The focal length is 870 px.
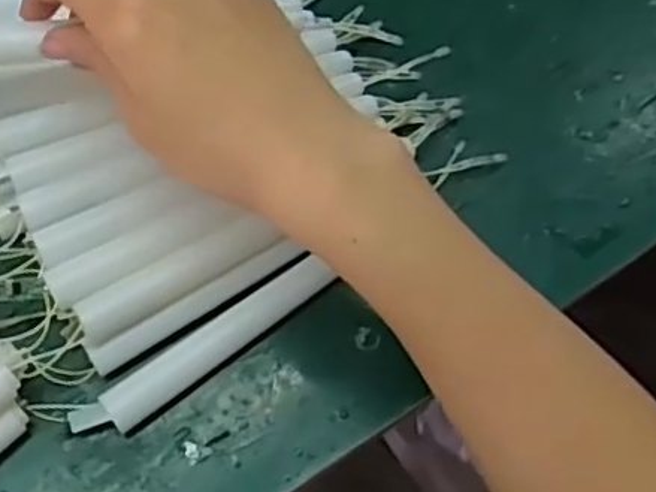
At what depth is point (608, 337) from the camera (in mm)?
1171

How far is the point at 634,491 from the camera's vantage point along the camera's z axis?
11.55 inches

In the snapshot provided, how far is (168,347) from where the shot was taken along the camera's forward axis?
0.331 meters

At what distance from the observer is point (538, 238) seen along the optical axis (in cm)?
37.2

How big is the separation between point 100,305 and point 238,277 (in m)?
0.055

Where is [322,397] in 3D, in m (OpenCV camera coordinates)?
(-0.004, 0.059, 0.339)

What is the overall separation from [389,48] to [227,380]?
16.1 centimetres

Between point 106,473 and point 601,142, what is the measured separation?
0.242 meters

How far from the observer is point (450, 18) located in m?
0.406

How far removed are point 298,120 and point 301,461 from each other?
0.436 feet

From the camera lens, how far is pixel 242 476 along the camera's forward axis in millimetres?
323

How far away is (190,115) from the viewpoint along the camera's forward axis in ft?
0.891

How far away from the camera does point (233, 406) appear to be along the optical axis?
0.333m

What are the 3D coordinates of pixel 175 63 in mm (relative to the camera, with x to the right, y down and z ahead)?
(-49, -57, 269)

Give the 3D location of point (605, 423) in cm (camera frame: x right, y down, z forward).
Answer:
(8.6, 5.8, 29.6)

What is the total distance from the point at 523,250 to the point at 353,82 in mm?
98

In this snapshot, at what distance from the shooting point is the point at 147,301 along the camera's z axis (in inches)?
12.80
